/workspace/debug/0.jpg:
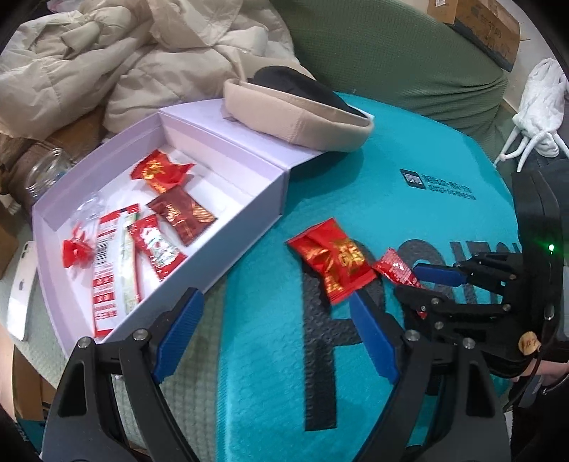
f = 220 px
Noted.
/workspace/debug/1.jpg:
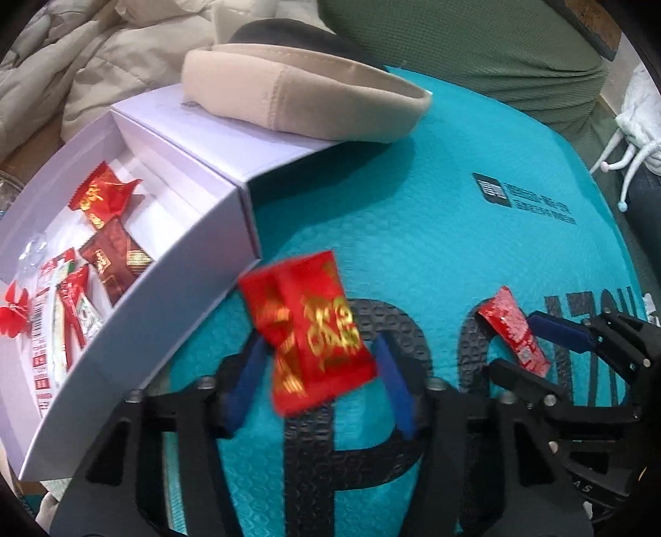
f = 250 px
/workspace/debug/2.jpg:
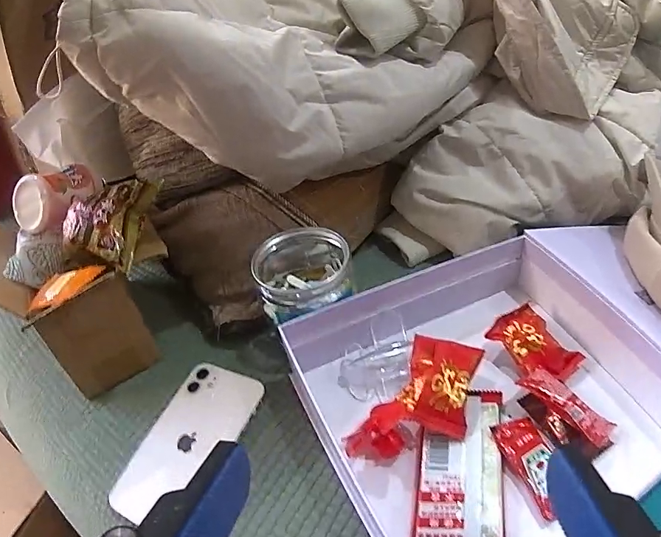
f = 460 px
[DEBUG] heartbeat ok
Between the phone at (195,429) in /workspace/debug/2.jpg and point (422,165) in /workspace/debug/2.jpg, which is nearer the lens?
the phone at (195,429) in /workspace/debug/2.jpg
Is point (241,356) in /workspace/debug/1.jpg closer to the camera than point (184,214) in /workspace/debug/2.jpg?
yes
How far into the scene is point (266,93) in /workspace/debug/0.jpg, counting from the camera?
19.0 cm
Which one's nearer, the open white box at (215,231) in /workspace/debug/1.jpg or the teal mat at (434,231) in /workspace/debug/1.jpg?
the open white box
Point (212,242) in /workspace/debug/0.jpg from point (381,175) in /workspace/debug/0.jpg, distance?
24.2 cm
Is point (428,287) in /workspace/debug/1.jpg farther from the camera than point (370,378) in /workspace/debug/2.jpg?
no
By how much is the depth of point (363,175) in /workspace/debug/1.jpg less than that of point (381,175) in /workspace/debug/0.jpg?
9.0 cm
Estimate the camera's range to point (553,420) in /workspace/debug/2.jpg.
26.8 cm
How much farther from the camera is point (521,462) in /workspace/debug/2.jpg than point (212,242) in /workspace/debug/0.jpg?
11.5 cm
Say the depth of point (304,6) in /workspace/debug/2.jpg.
37.3 cm
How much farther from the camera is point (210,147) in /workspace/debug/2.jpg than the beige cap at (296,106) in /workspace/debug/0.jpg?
15.3 cm
